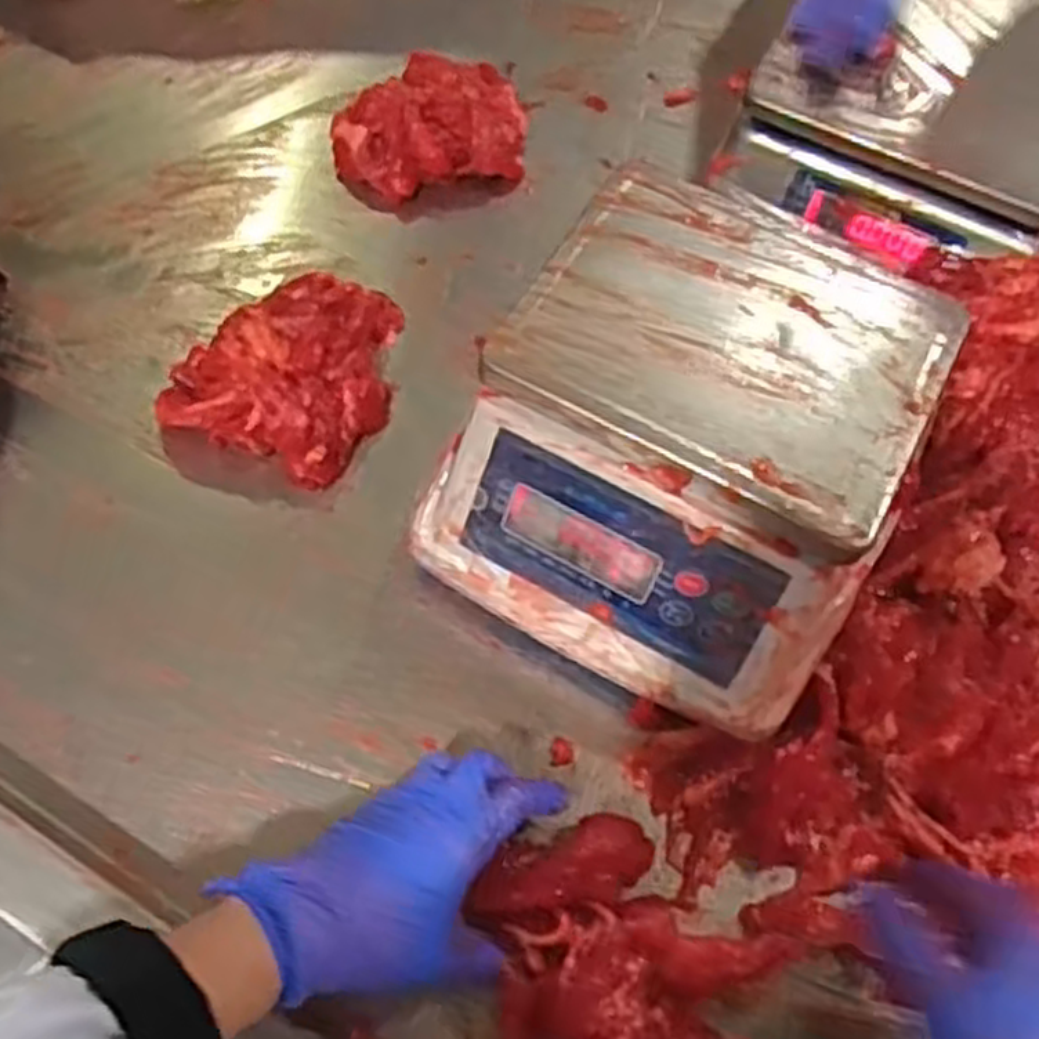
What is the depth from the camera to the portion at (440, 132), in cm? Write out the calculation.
Edge pixels: (329, 132), (527, 132)
Real span across the view ≈ 14.6 cm
Apparent span = 527 - 329 = 198 px
Focal length ≈ 1040 px
Depth = focal length × real span / apparent span = 1040 × 14.6 / 198 = 76.7 cm
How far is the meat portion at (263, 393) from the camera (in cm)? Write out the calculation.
Edge pixels: (191, 348), (382, 429)
Real span across the view ≈ 13.3 cm
Apparent span = √((382 - 191)² + (429 - 348)²) = 207 px
Depth = focal length × real span / apparent span = 1040 × 13.3 / 207 = 66.8 cm
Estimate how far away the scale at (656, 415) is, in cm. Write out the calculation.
Edge pixels: (795, 218), (573, 662)
Real span across the view ≈ 27.5 cm
Apparent span = √((795 - 573)² + (662 - 218)²) = 496 px
Depth = focal length × real span / apparent span = 1040 × 27.5 / 496 = 57.7 cm
